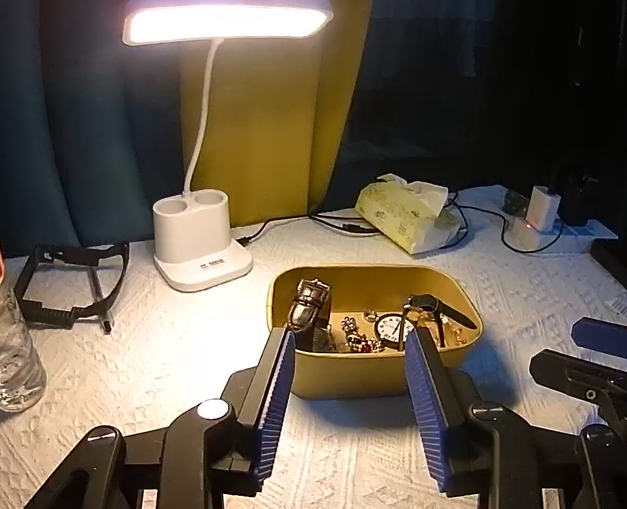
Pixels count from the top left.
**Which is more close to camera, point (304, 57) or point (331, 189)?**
I'd say point (304, 57).

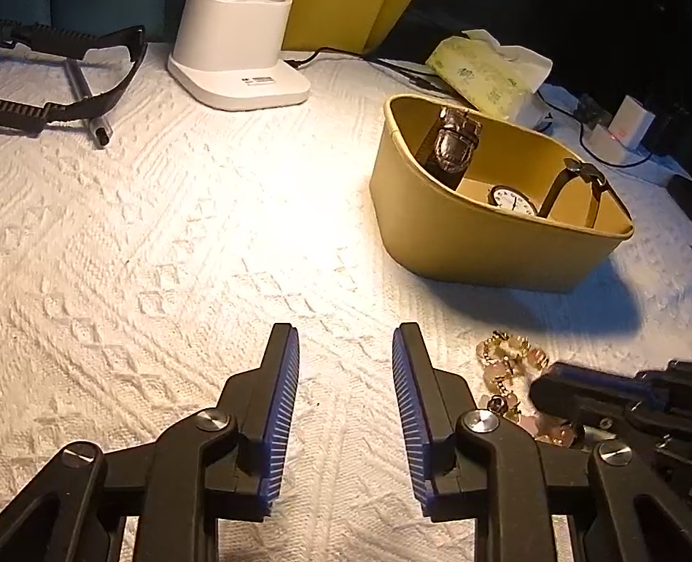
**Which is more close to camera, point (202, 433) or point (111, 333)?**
I'd say point (202, 433).

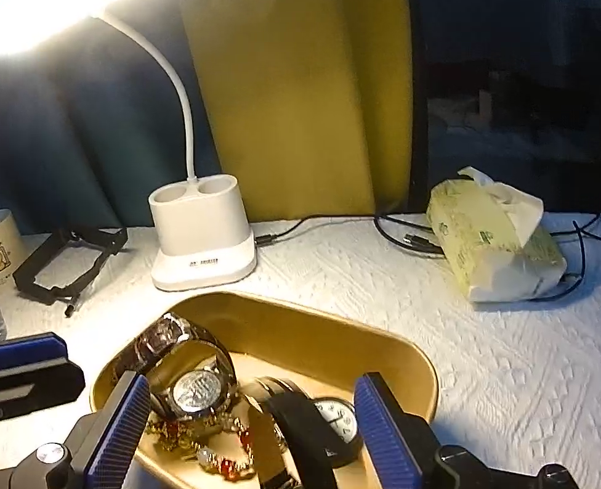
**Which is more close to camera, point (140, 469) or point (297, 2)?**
I'd say point (140, 469).

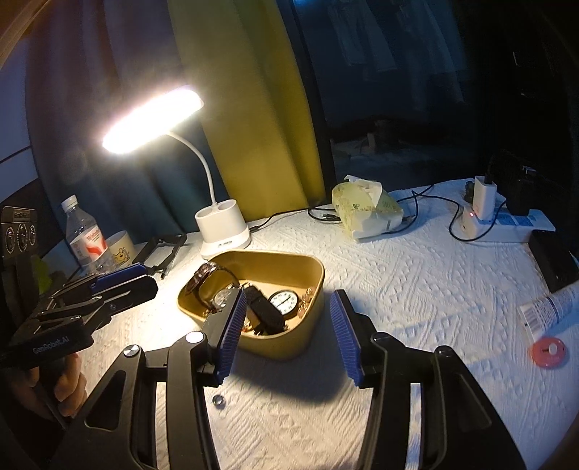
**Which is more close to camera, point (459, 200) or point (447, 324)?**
I'd say point (447, 324).

